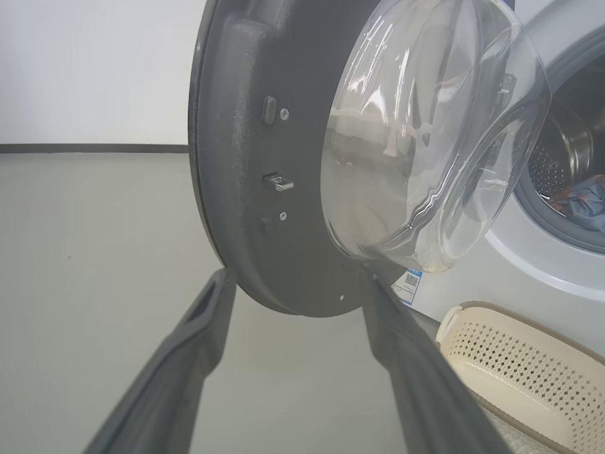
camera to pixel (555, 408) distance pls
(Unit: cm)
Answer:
54.5 cm
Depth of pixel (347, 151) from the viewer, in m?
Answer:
0.249 m
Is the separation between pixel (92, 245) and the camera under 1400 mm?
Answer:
Yes
